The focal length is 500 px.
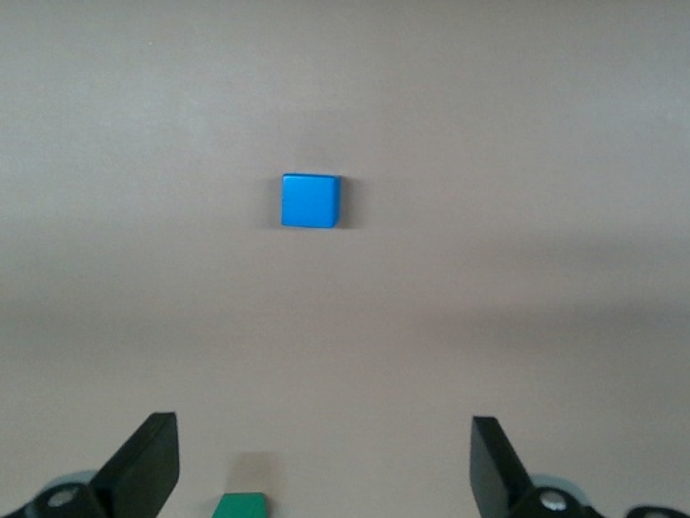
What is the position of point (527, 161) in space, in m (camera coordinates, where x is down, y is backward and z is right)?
(-0.096, -0.481, 0.179)

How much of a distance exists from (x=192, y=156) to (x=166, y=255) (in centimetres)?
11.0

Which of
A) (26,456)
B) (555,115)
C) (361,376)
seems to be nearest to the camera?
(555,115)

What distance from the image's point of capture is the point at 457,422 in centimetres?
54.0

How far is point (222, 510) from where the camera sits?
56.3cm

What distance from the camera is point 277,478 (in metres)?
0.577

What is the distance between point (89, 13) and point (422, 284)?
43.5 centimetres

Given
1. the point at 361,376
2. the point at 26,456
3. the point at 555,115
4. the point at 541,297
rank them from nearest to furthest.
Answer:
the point at 555,115, the point at 541,297, the point at 361,376, the point at 26,456

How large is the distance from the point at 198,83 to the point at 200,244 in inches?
6.48

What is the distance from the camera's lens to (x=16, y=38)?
51.3 cm

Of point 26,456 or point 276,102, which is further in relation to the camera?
point 26,456

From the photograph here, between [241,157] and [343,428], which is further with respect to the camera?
[343,428]

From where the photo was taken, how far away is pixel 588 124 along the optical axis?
18.42 inches

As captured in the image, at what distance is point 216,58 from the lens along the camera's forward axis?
0.495m

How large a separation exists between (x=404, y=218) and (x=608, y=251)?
207 millimetres

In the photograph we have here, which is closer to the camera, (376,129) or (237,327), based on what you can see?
(376,129)

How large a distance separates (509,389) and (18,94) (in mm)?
602

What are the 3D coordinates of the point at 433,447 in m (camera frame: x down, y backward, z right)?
(0.207, -0.549, 0.097)

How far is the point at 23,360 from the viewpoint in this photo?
0.583 m

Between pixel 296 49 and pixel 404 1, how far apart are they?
0.113 m

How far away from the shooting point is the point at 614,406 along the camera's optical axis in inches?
20.38

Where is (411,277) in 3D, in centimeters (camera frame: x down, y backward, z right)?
(1.9, -51.5, 6.9)

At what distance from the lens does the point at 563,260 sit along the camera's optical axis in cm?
49.5
